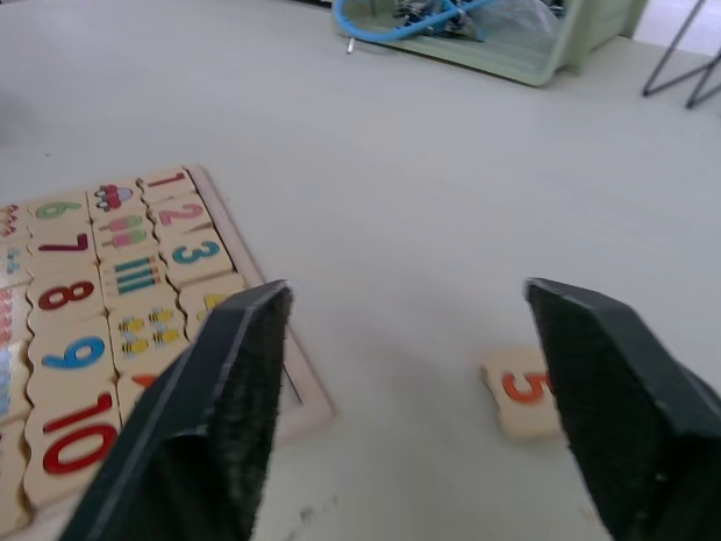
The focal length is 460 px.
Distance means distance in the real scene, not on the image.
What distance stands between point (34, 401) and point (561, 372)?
16.8 centimetres

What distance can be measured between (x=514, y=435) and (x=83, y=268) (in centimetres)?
19.6

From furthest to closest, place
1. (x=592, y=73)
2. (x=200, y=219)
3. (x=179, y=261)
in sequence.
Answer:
(x=592, y=73) → (x=200, y=219) → (x=179, y=261)

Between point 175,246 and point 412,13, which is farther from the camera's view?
point 412,13

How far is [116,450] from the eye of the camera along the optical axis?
0.199 feet

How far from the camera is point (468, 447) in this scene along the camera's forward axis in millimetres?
152

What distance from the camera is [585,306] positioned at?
7.8 centimetres

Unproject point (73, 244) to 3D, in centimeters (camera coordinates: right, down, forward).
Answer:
(-14.0, -1.2, 22.2)

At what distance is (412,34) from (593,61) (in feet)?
0.62

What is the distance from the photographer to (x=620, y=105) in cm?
37.4

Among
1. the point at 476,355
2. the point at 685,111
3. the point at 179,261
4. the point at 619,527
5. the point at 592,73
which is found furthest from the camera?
the point at 592,73

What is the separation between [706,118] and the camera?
35.8cm

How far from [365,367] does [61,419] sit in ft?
0.34

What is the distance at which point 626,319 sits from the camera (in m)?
0.07

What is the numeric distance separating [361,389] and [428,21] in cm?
40.7

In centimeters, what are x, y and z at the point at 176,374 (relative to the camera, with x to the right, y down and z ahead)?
(-2.7, 1.5, 6.8)

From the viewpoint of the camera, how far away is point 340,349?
0.596ft

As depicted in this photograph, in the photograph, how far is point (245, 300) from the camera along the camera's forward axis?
9.0 centimetres

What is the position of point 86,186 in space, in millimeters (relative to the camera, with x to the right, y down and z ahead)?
(-160, -49, 266)

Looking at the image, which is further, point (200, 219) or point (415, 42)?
point (415, 42)

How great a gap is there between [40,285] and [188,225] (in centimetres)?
7.0

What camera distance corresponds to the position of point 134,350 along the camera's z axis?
0.17 m

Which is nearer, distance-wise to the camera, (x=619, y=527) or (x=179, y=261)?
(x=619, y=527)
